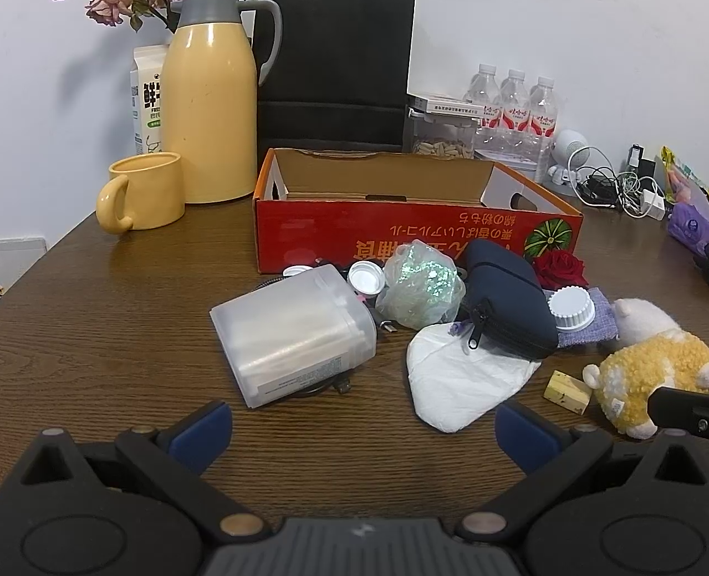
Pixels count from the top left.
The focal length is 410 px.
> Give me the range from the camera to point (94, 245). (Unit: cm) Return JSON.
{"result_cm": 41.6}
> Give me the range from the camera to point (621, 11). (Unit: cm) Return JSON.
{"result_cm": 60.4}
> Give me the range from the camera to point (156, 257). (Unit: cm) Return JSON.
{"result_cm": 39.2}
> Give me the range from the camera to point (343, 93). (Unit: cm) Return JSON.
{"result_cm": 60.7}
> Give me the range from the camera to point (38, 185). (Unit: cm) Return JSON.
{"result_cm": 72.6}
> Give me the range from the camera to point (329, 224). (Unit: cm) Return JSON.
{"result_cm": 34.9}
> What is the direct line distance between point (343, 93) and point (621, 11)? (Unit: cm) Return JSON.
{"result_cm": 66.0}
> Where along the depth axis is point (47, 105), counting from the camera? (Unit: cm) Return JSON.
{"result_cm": 64.2}
